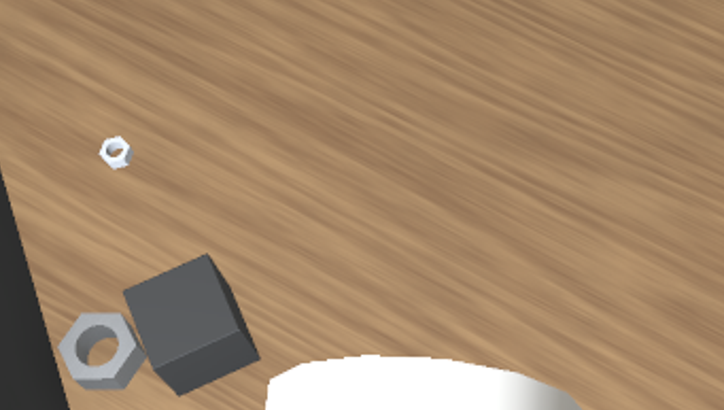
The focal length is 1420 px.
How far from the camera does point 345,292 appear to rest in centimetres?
82.4

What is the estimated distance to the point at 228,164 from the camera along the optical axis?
2.857 feet

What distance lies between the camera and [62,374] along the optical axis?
0.830m

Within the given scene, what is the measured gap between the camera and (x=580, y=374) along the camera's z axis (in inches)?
30.68

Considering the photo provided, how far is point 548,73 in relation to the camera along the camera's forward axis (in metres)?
0.863

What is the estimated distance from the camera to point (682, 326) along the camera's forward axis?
30.76 inches

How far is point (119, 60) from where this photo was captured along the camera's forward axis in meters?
0.914

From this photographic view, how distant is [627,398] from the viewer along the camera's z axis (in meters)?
0.769
